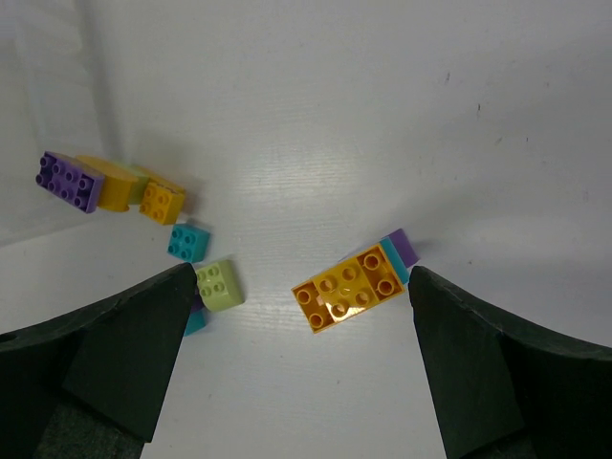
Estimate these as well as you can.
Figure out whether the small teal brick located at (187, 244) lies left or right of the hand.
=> left
